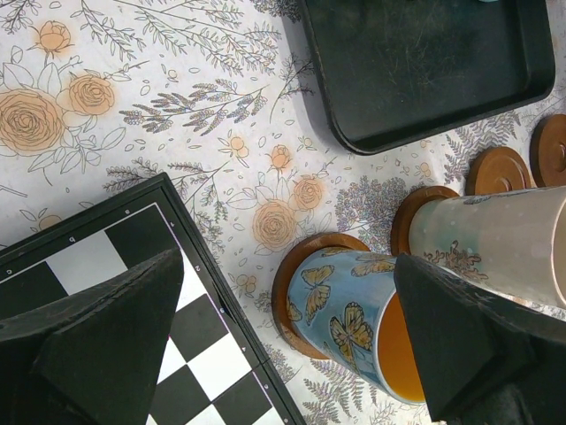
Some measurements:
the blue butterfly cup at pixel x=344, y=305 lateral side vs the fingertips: Right.
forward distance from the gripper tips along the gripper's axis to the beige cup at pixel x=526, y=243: 7.2 cm.
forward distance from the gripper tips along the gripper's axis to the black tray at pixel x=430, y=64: 29.2 cm.
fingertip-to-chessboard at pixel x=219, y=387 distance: 16.9 cm.
